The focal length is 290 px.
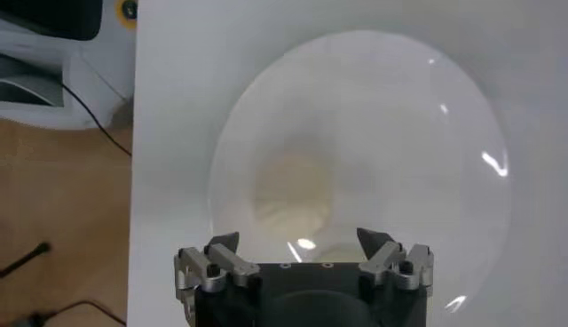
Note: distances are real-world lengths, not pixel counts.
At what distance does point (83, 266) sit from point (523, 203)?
119.0 centimetres

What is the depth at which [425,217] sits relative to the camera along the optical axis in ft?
1.03

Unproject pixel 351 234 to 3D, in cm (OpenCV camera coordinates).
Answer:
(6.9, 6.8, 30.6)

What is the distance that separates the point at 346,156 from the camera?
0.985 feet

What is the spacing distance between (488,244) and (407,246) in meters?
0.09

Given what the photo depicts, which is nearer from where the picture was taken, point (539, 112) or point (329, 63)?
point (329, 63)

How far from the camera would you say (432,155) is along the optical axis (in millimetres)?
312

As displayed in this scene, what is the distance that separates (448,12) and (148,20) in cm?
31.0

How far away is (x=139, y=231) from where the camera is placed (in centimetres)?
28.0

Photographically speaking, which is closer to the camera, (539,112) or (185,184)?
(185,184)

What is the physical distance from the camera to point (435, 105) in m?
0.30

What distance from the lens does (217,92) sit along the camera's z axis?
0.28 meters

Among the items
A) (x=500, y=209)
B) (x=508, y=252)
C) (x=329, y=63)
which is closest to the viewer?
(x=329, y=63)

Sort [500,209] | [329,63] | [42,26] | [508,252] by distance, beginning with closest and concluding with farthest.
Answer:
[329,63]
[500,209]
[508,252]
[42,26]

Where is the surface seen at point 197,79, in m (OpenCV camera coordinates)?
(-0.086, -0.086, 0.281)

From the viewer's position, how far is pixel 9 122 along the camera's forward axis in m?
0.92

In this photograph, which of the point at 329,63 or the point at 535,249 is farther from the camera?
the point at 535,249

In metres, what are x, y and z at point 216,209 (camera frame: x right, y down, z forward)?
(-0.064, 0.037, 0.270)

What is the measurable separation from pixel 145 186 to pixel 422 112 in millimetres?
288

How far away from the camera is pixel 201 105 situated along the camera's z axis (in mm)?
283

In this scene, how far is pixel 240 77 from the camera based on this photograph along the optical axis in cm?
28.7

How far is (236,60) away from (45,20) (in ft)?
2.32

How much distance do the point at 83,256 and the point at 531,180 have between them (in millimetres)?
1193
